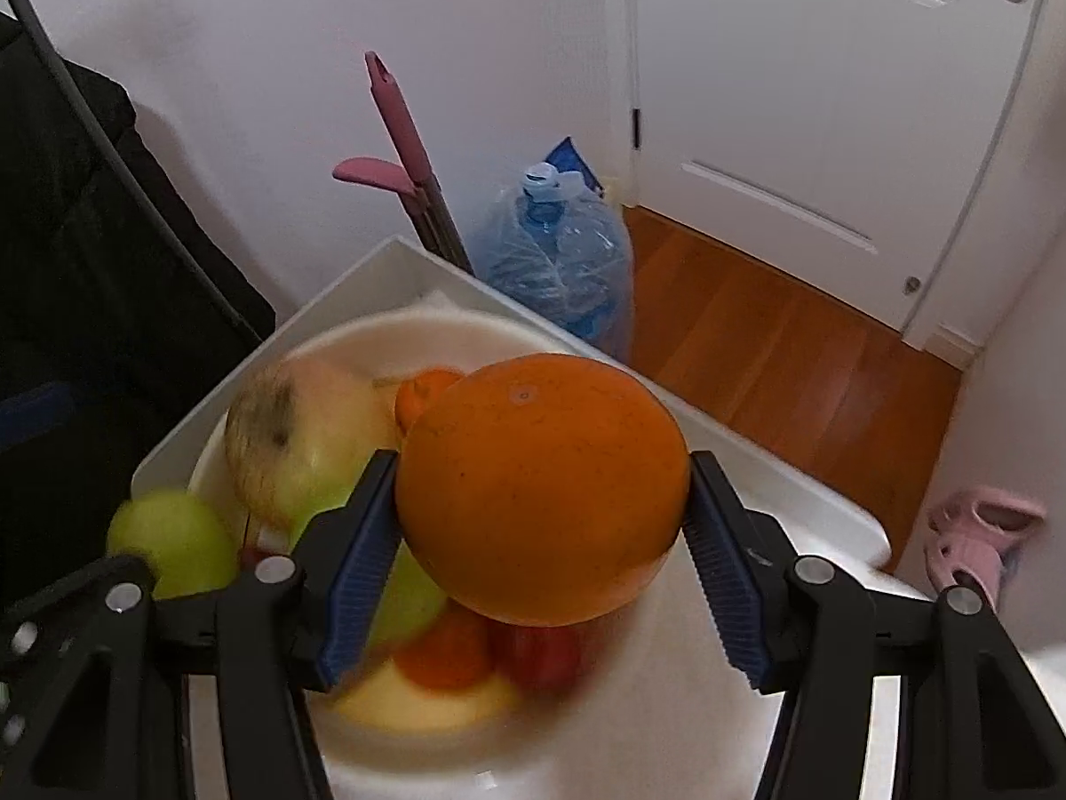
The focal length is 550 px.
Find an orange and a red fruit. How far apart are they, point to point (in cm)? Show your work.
Orange: pixel (540, 481), depth ≈ 8.4 cm
Red fruit: pixel (536, 658), depth ≈ 14.0 cm
Gap across the image ≈ 7.4 cm
Depth gap = 14.0 − 8.4 = 5.6 cm
Total distance = √(gap across the image² + depth gap²) = √(7.4² + 5.6²) = 9.3 cm
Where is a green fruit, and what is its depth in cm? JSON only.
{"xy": [190, 554], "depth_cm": 13.6}
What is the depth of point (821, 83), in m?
0.823
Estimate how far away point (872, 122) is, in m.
0.802
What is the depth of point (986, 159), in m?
0.672
